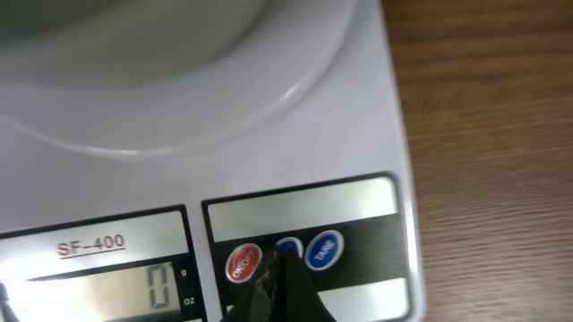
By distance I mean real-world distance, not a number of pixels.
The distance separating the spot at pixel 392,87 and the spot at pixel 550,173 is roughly 3 inches.
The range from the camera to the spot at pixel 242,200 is 4 inches.
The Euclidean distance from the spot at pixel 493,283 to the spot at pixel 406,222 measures 2 inches.
